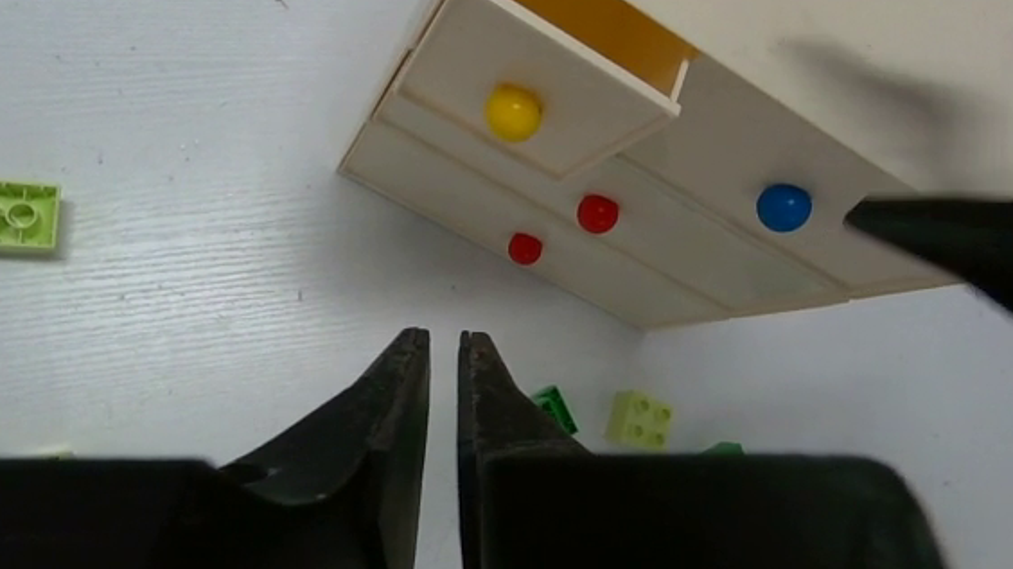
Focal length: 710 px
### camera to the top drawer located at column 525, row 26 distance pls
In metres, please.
around 0.197 m

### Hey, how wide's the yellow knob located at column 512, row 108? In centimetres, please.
around 1.7 cm

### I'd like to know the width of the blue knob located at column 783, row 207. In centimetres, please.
around 1.9 cm

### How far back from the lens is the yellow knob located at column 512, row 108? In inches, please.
around 8.9 in

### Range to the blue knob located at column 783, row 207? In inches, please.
around 10.3 in

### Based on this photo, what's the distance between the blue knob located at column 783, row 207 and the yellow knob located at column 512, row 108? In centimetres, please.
around 11.3 cm

